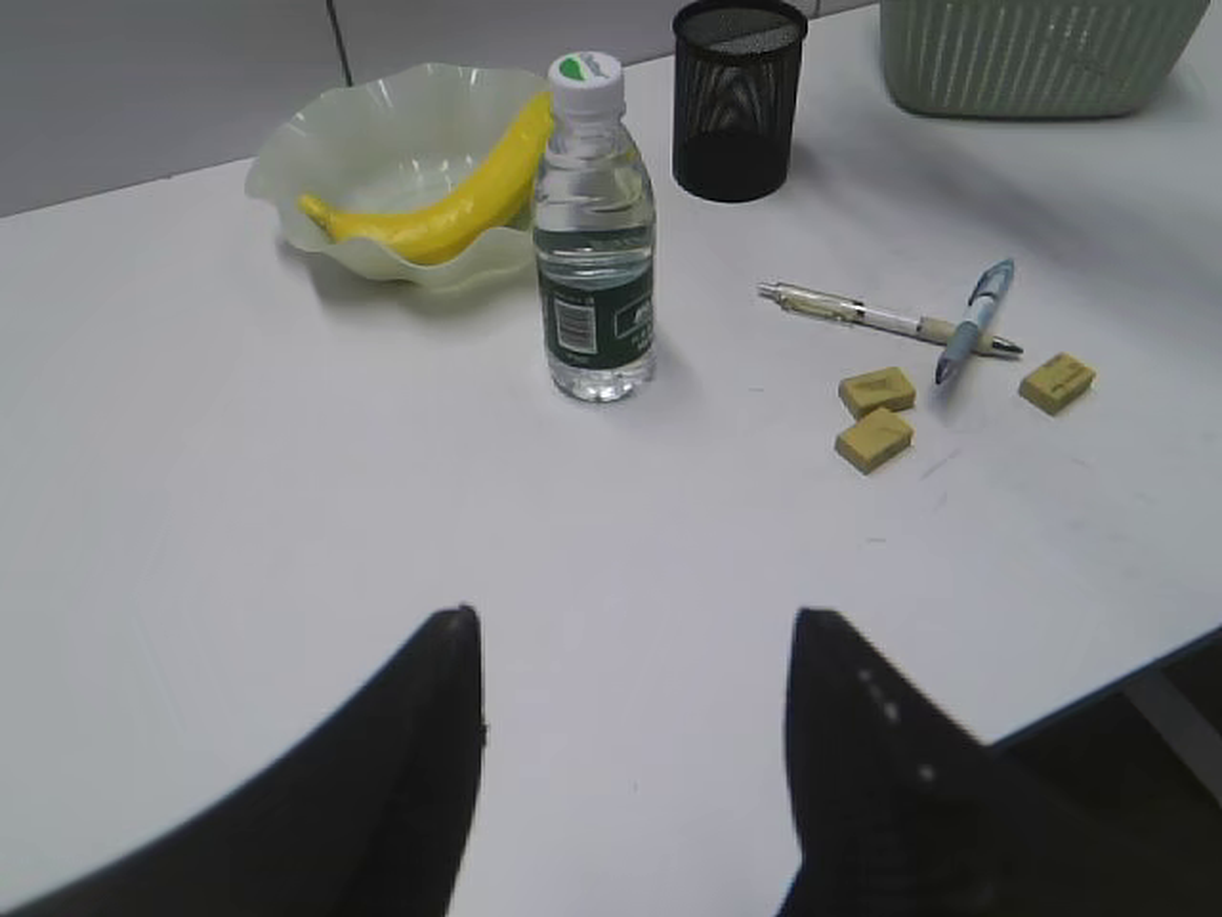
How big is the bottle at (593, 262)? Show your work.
Actual span ≈ 17.0 cm
Endpoints: (593, 52), (593, 400)
Span in the image = 400 − 52 = 348 px
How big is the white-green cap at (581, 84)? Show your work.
Actual span ≈ 2.9 cm
Endpoints: (550, 84), (621, 84)
Span in the image = 621 − 550 = 71 px
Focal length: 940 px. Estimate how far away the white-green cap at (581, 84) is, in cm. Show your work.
Depth = focal length × actual span / span in the image = 940 × 2.9 / 71 = 38.4 cm
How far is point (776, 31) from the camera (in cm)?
58.8
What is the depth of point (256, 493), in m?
0.457
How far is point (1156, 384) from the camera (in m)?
0.489
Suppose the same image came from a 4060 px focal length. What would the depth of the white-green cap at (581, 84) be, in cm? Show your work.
Depth = focal length × actual span / span in the image = 4060 × 2.9 / 71 = 165.8 cm
